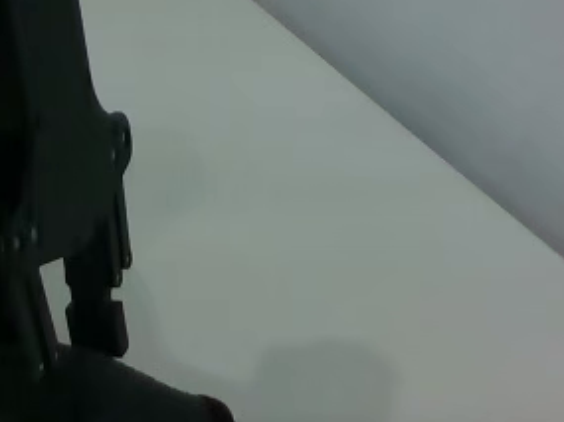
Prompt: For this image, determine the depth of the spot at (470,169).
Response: about 27.2 in

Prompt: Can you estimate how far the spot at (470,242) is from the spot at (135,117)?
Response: about 7.0 in

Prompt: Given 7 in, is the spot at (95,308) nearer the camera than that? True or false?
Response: false

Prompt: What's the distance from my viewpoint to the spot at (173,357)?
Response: about 17.5 in

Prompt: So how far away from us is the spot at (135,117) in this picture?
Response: about 24.1 in

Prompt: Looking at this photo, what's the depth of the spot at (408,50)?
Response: about 28.9 in

